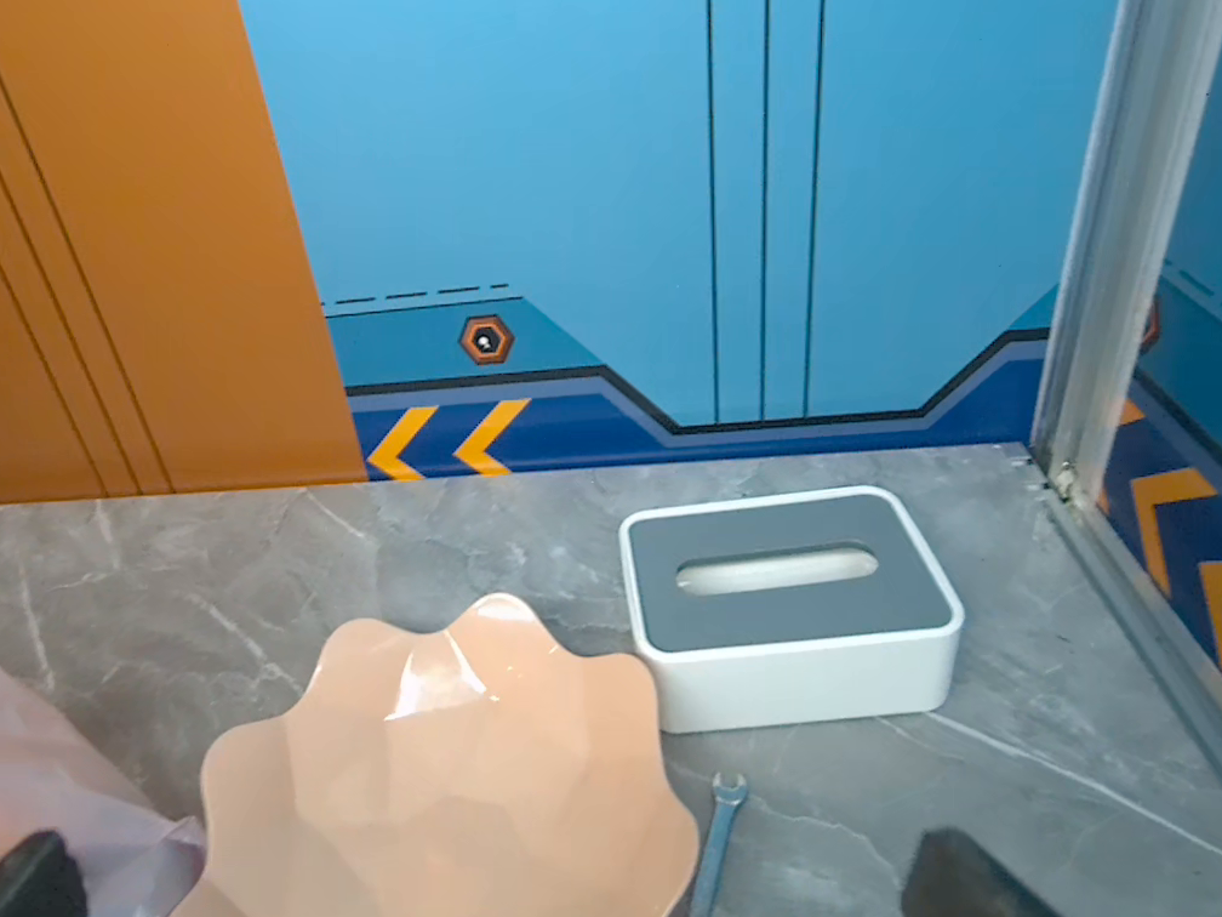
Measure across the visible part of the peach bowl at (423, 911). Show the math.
Physical size ≈ 24.2 cm
Edge pixels: (177, 908), (687, 812)
Apparent size = √((687 - 177)² + (908 - 812)²) = 519 px
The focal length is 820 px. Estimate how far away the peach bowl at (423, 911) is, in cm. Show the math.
Distance from the camera = focal length × physical size / apparent size = 820 × 24.2 / 519 = 38.2 cm
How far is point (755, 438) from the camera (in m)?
0.702
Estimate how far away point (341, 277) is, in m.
0.673
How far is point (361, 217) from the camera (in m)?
0.645
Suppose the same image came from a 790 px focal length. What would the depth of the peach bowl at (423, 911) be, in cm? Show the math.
Distance from the camera = focal length × physical size / apparent size = 790 × 24.2 / 519 = 36.8 cm
